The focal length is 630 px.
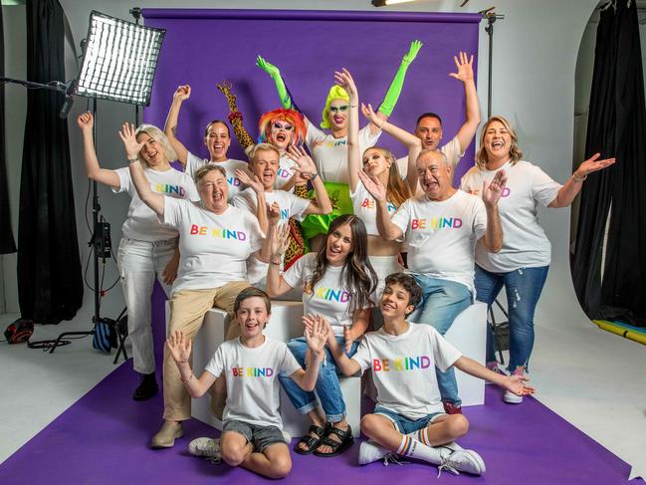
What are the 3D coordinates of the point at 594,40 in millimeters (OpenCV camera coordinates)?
(2230, -1658, 5164)

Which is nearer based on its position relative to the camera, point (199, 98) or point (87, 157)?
point (87, 157)

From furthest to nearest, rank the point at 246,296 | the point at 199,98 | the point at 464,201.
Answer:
the point at 199,98
the point at 464,201
the point at 246,296

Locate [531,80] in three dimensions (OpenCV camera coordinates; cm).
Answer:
(158, -123, 479)

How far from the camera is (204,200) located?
9.82 feet

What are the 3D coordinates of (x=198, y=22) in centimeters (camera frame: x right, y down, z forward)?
(-82, -144, 413)

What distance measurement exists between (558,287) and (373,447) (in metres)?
3.06

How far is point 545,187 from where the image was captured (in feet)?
10.8

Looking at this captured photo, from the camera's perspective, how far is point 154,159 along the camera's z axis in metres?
3.34

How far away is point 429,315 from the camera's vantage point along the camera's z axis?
116 inches

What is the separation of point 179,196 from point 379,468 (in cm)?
177

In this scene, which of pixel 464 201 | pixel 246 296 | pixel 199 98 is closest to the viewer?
pixel 246 296

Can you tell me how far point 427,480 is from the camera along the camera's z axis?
235 cm

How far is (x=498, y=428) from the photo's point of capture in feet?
9.43

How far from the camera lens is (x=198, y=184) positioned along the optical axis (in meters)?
2.98

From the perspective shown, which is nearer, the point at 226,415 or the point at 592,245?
the point at 226,415

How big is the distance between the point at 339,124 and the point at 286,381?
1731 millimetres

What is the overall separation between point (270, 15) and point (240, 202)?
5.01 ft

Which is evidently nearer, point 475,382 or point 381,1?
point 475,382

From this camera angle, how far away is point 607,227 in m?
4.98

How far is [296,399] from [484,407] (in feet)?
3.48

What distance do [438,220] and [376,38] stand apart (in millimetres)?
1712

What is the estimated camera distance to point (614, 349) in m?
4.25
